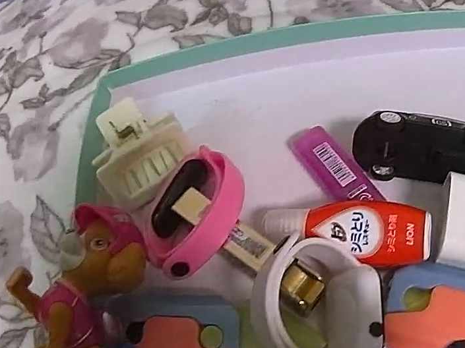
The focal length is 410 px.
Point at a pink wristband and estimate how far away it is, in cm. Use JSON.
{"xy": [177, 246], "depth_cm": 16.7}
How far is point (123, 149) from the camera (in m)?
0.181
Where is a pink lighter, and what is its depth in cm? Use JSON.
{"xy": [319, 154], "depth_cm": 20.3}
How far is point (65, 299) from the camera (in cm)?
14.2
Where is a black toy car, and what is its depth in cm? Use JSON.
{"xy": [426, 148], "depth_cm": 18.4}
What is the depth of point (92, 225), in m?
0.157
